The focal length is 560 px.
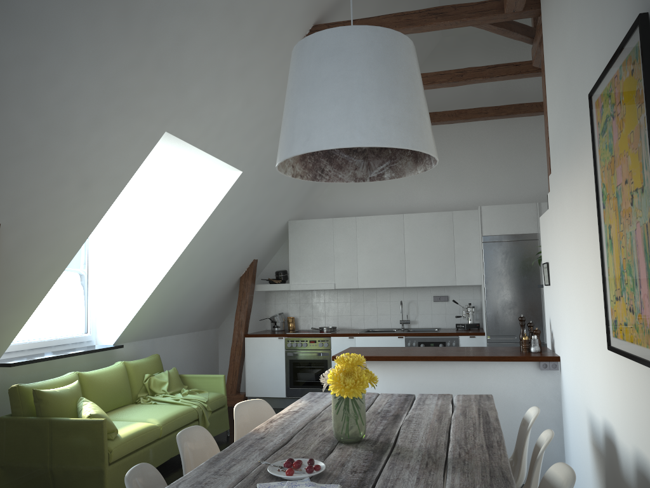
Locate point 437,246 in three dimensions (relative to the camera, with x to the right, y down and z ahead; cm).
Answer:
(137, 3, 687)

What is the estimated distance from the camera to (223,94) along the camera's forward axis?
169 inches

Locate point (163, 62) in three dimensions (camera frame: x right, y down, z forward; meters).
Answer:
(-1.01, -1.13, 3.52)

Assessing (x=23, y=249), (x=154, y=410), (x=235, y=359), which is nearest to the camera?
(x=23, y=249)

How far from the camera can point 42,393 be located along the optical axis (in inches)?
155

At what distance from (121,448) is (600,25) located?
382cm

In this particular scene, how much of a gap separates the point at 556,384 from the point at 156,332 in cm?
417

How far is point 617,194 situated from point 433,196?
5.17m

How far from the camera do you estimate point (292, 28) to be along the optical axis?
4.45m

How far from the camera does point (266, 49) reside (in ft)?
14.3

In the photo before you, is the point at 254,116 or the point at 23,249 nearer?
the point at 23,249

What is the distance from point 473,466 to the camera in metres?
2.02

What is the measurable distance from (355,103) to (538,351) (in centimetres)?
294

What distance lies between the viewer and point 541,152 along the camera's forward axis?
23.3 ft

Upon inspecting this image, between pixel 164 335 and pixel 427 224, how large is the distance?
3.40 meters

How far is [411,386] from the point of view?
4.31 metres

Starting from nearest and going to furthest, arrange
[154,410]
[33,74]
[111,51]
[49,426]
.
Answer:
[33,74] → [111,51] → [49,426] → [154,410]

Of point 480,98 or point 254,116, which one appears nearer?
point 254,116

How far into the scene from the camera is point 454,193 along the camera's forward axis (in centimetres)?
733

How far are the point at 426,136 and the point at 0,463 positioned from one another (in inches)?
146

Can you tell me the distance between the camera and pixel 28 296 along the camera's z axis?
3978 mm

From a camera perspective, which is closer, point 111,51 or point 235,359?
point 111,51

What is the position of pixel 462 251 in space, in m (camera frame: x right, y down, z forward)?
(1.66, 0.09, 6.80)
